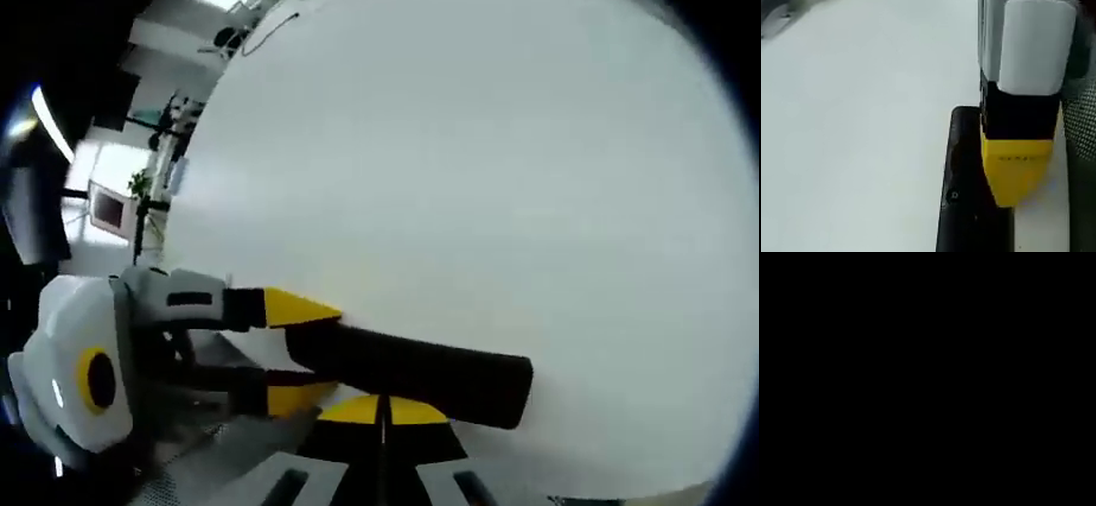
The distance of the black remote control at (965, 233) from the white table at (803, 162) is about 0.135 meters.
As for the black remote control at (965, 233) and the white table at (803, 162), the farther away is the white table.
The spot at pixel (900, 207) and the spot at pixel (768, 134) sit about 0.160 meters from each other.
Between the spot at pixel (768, 134) and the spot at pixel (972, 18), the one more in the foreground is the spot at pixel (768, 134).
